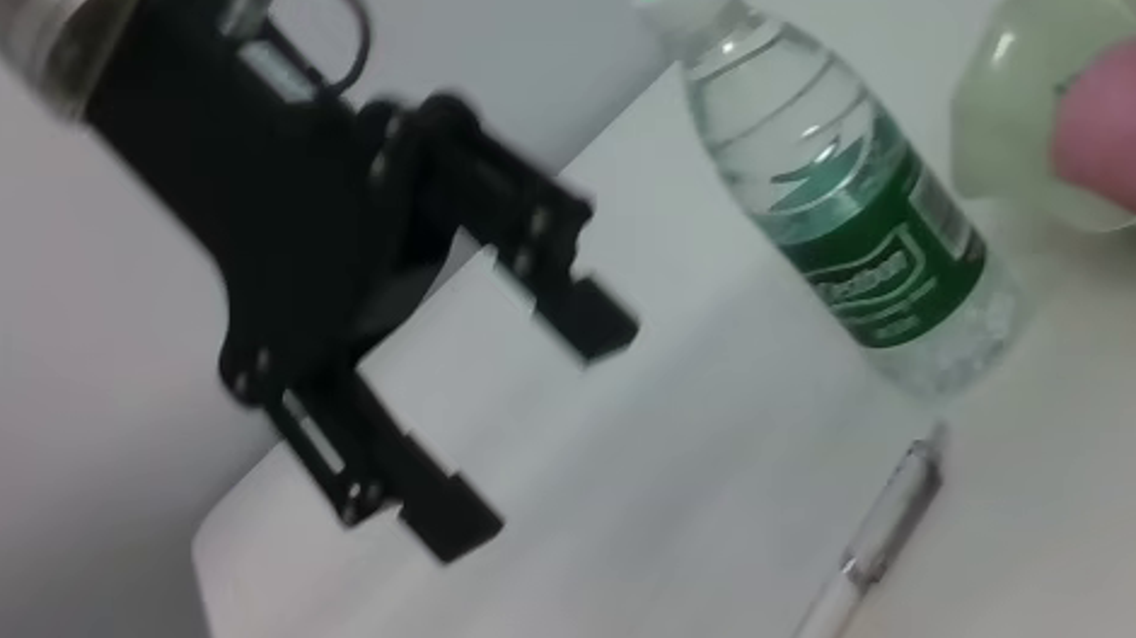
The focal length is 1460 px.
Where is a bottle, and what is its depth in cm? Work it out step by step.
Position in the image: (842, 196)
Opposite edges: (754, 225), (889, 112)
Apparent size = sqrt((889 - 754)**2 + (225 - 112)**2) = 176 px
Real size ~ 6.0 cm
Distance = focal length * real size / apparent size = 1460 * 6.0 / 176 = 49.8 cm
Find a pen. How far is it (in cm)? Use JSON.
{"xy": [859, 576], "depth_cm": 46.2}
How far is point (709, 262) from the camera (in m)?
0.72
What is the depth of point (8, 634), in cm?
84.8
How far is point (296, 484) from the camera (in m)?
0.83
